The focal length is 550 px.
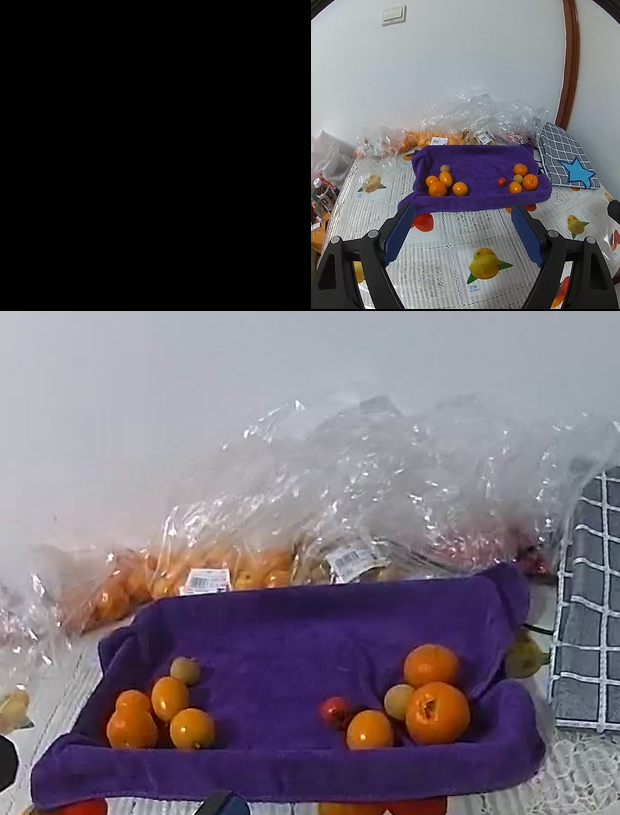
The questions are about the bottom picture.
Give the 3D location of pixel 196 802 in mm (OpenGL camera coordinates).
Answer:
(-86, -160, -355)

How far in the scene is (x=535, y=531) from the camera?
0.476 m

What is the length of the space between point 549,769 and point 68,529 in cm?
64.8

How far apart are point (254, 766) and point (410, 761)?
101 millimetres

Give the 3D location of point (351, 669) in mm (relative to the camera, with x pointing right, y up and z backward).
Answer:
(33, -86, -443)

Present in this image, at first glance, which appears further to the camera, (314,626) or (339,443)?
(339,443)

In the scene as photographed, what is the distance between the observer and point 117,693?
448 millimetres

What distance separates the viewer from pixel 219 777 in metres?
0.343

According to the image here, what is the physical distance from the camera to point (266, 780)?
1.105ft

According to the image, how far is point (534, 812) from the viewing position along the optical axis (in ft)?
0.941

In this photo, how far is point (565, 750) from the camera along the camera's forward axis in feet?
1.057

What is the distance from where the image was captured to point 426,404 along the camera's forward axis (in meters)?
0.608

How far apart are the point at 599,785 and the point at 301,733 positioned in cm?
21.1

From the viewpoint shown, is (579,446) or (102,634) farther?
(102,634)

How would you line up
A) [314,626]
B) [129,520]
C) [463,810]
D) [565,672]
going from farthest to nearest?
[129,520] → [314,626] → [565,672] → [463,810]

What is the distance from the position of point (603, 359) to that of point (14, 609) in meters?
0.721

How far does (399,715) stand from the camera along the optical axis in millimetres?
366

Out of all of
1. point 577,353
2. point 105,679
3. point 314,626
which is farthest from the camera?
point 577,353

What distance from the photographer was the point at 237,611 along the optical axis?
1.728 ft

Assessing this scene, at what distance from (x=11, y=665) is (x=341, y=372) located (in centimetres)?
47.1

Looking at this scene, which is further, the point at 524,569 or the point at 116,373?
the point at 116,373

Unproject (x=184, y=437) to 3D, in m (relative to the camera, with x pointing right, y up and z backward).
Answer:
(-0.156, 0.152, -0.646)

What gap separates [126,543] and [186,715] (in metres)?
0.378
